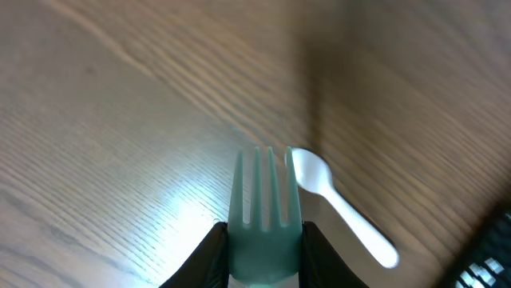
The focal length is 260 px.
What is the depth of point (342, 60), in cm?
25.8
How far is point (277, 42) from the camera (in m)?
0.257
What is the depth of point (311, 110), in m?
0.262
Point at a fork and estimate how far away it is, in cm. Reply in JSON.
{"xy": [263, 246], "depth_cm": 8.4}
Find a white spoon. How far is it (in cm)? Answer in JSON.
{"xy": [313, 172], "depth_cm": 26.8}
